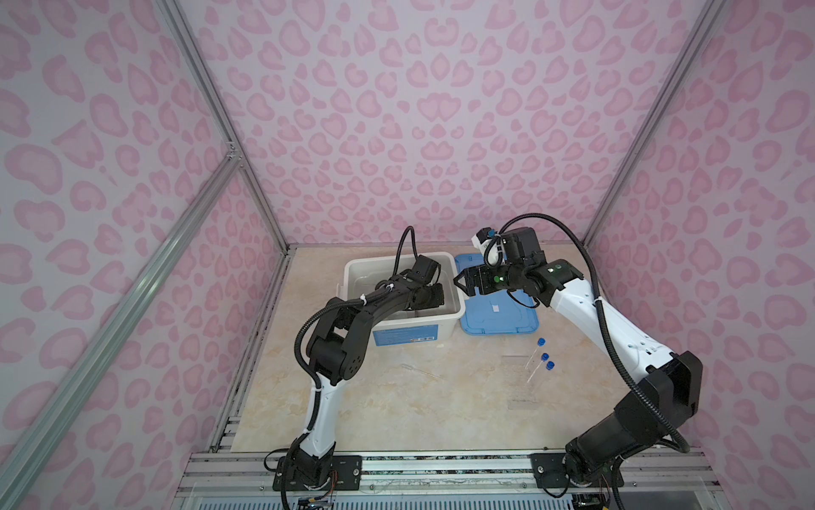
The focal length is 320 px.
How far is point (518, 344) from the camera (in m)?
0.974
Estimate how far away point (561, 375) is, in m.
0.902
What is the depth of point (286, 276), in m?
1.151
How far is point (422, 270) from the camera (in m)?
0.817
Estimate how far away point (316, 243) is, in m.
1.269
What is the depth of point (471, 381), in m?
0.895
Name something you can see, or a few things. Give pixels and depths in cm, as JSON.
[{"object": "clear test tube rack", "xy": [534, 370], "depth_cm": 83.2}, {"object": "clear plastic pipette", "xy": [405, 365], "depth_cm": 92.4}]
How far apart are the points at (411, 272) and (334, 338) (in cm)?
30.0
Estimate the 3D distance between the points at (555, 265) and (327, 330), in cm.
43.3
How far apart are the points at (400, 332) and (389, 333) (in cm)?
3.1
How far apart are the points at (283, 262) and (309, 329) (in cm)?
82.7
